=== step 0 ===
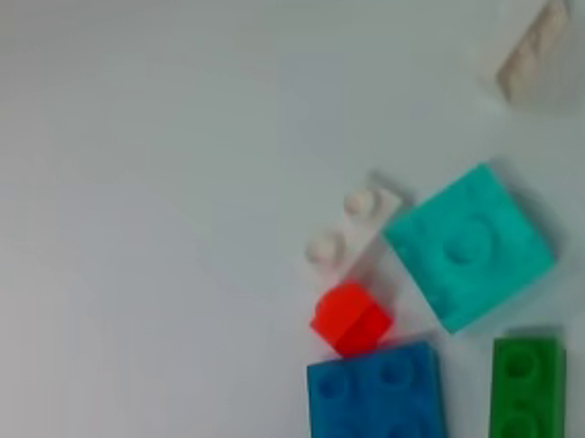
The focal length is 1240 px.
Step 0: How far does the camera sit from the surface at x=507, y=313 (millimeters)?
305 millimetres
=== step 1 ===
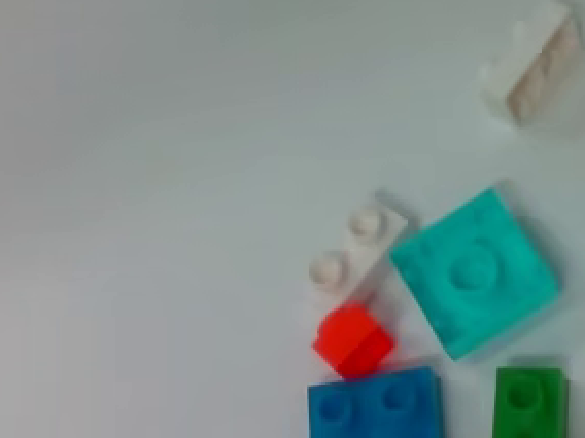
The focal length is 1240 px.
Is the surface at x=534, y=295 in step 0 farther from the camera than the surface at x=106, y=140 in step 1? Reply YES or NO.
NO
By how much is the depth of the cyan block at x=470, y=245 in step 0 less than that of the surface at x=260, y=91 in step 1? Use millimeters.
58 millimetres
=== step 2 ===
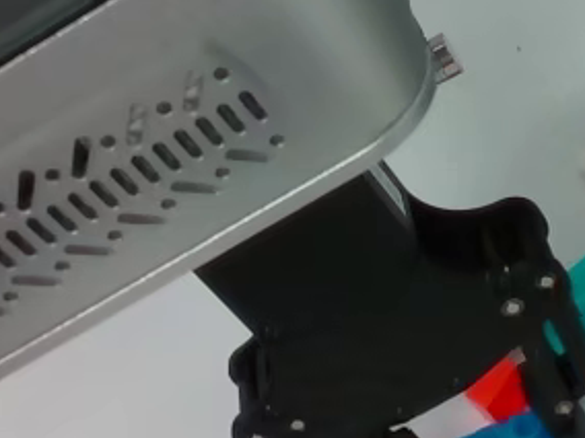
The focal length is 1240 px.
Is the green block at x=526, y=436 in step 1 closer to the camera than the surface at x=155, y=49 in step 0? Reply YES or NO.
YES
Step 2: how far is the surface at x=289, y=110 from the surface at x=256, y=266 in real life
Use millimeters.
71 millimetres
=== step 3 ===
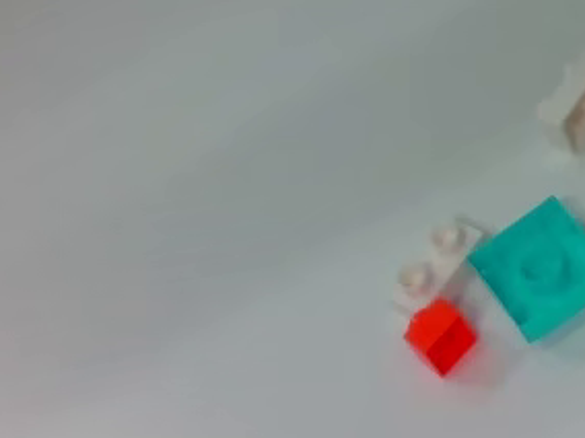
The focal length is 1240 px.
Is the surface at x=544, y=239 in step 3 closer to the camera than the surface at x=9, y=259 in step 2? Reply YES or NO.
NO
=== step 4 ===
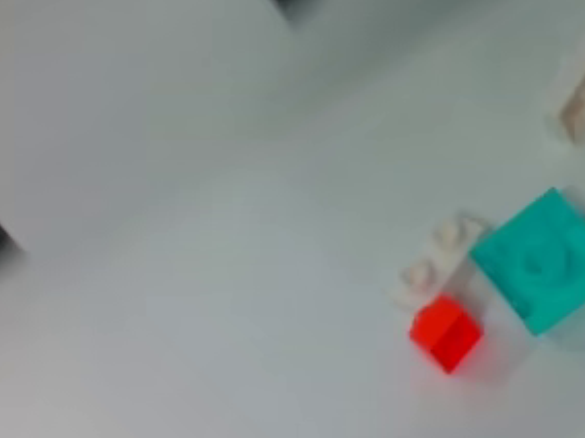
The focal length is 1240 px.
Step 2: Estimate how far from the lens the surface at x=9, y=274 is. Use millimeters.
200 millimetres
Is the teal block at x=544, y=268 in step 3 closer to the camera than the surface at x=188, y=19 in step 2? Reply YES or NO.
NO
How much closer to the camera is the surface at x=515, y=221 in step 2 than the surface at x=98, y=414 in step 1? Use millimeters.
68 millimetres
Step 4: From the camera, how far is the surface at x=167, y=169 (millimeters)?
452 millimetres
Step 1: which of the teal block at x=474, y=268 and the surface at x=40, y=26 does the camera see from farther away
the surface at x=40, y=26
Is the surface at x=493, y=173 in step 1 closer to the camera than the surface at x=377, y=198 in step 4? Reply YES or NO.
YES
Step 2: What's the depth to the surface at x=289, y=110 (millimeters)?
184 millimetres
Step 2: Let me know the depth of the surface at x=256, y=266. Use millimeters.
250 millimetres
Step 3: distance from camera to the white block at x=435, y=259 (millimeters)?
363 millimetres
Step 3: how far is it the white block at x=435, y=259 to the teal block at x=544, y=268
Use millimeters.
34 millimetres
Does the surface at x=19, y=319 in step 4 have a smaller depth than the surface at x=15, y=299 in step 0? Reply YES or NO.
NO
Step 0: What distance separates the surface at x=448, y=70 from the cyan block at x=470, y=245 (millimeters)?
60 millimetres
